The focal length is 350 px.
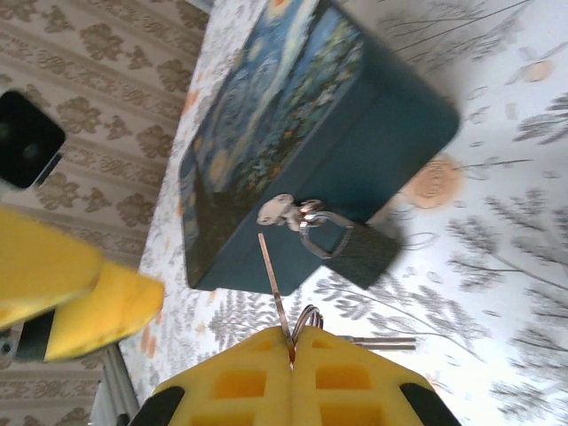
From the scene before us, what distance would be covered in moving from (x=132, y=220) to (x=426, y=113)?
0.641 meters

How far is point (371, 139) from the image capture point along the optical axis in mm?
158

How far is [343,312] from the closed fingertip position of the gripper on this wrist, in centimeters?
12.1

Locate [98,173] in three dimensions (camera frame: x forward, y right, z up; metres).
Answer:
(0.643, -0.350, 0.073)

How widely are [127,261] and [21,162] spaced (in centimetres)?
54.7

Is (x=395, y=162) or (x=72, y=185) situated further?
(x=72, y=185)

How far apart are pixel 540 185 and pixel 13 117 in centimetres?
24.0

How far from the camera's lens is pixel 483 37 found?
17.5cm

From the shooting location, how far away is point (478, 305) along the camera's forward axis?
14.6 cm

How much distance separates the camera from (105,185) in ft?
2.131

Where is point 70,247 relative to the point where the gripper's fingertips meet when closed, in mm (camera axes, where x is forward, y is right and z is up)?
(22, -74, 24)

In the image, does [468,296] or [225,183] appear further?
[225,183]

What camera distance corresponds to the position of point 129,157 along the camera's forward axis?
2.194 feet

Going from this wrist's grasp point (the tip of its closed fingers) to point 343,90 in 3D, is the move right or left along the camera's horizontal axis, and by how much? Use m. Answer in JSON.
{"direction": "right", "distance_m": 0.021}

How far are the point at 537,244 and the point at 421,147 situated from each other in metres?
0.067

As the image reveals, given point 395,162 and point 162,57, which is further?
point 162,57

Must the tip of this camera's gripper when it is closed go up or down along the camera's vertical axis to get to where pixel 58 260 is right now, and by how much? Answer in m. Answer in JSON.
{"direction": "up", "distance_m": 0.020}

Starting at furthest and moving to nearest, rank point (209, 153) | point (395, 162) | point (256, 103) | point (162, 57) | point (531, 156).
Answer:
point (162, 57) → point (209, 153) → point (256, 103) → point (395, 162) → point (531, 156)

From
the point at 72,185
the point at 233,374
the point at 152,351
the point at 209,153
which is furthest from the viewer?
the point at 72,185

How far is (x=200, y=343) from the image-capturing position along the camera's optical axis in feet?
1.151

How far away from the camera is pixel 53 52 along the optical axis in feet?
1.934

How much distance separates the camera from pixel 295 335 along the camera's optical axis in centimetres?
8.5

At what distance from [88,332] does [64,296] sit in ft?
0.224

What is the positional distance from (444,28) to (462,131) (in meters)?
0.070

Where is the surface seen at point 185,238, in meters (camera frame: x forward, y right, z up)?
(0.240, -0.070, -0.018)

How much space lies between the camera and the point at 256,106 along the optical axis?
196 mm

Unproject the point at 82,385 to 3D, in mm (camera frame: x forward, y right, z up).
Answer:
(652, -388, -329)
